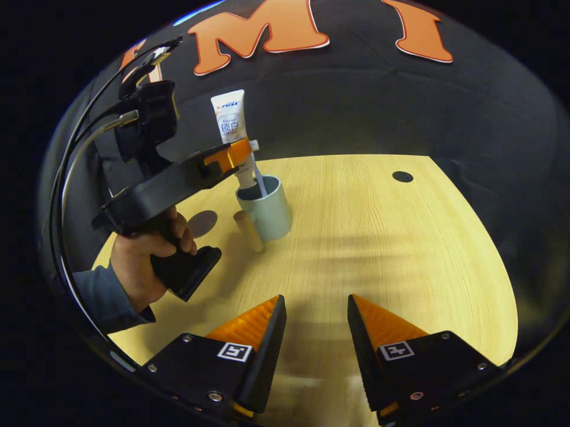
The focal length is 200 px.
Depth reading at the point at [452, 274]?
19.3 cm
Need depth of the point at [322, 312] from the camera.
21.9 cm
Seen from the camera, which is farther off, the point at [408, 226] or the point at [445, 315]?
the point at [408, 226]
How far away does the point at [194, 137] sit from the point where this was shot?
56.9 cm
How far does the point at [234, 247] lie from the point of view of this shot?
34.8 cm
